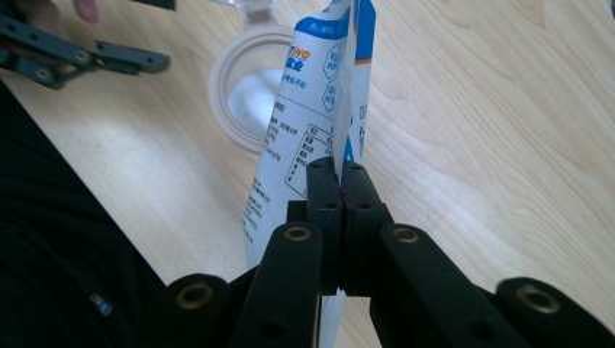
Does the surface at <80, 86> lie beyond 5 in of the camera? Yes
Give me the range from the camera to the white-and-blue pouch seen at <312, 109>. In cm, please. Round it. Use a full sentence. The range from the camera to the white-and-blue pouch seen at <312, 109> is 13 cm.
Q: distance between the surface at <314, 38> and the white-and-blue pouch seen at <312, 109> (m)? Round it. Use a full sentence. The surface at <314, 38> and the white-and-blue pouch seen at <312, 109> sit about 0.03 m from each other.
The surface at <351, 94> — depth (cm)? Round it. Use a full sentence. The z-distance from the camera to the surface at <351, 94> is 11 cm.
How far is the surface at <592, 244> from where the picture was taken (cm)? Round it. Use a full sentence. The camera is separated from the surface at <592, 244> by 29 cm.
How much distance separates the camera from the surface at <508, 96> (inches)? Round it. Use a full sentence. In camera coordinates, the surface at <508, 96> has a depth of 12 in.
